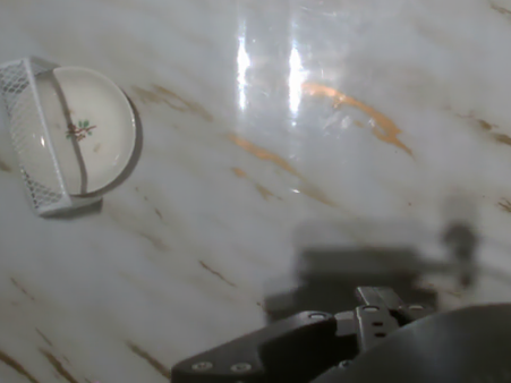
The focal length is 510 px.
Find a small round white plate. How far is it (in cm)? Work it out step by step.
Position in the image: (87, 109)
Opposite edges: (73, 67), (110, 184)
Span in the image = √((110 − 73)² + (184 − 67)²) = 123 px
Physical span ≈ 9.8 cm
Distance = focal length × physical span ÷ span in the image = 510 × 9.8 ÷ 123 = 40.6 cm
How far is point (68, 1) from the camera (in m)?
0.427
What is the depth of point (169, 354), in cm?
44.1
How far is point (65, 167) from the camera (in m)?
0.423
